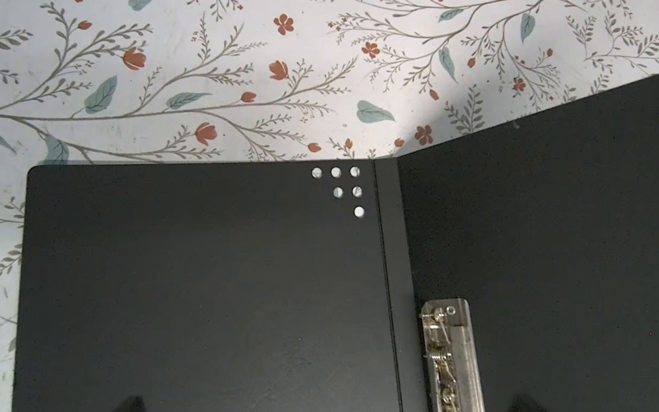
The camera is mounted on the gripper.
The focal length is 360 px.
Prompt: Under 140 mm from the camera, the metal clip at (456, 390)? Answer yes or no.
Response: no

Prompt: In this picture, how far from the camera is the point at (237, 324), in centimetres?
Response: ~24.2 cm

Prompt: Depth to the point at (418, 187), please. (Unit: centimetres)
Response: ~27.6 cm

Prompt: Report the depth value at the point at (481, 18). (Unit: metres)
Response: ~0.337 m

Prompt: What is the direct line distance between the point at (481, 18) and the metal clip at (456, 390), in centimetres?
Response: ~29.6 cm

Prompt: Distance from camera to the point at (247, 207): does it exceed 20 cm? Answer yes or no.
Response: yes

